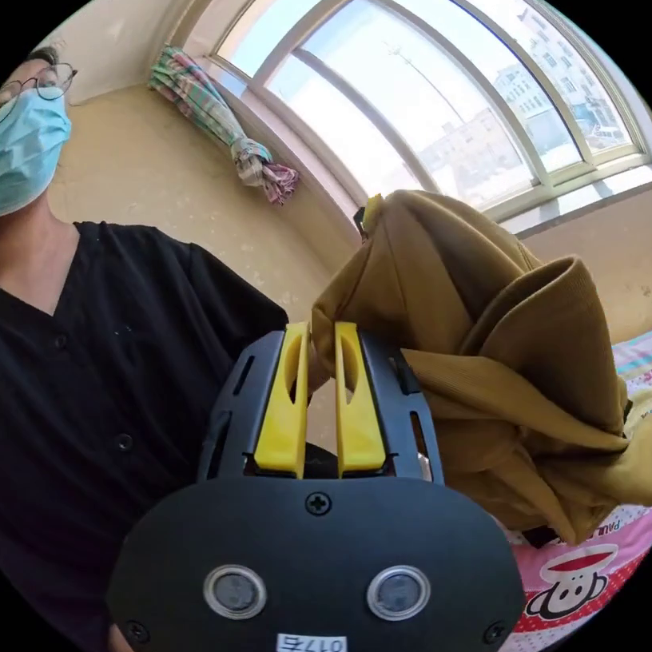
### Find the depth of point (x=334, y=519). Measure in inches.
1.6

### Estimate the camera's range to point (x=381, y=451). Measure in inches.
2.4

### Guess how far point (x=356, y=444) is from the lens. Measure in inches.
2.5

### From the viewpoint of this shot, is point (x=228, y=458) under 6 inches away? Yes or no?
Yes.

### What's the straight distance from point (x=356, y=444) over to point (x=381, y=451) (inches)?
0.3

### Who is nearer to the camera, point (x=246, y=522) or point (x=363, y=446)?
point (x=246, y=522)

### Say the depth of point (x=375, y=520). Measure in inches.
1.6

